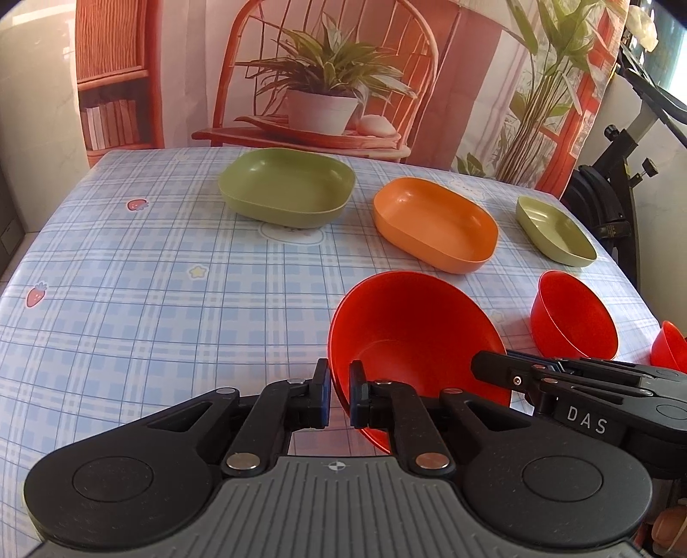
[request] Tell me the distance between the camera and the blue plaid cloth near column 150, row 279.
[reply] It's 9.8 inches away.
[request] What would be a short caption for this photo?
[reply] Robot gripper handling tableware on a checked tablecloth
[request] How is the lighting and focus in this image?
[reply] The scene is brightly and evenly lit, and the objects on the table look mostly sharp.
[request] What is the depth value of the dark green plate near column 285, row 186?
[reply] The dark green plate near column 285, row 186 sits about 14.7 inches away.
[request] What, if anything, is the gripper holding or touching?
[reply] The black gripper's fingers are at the rim of a red bowl tipped on its side, and they appear to be holding it.
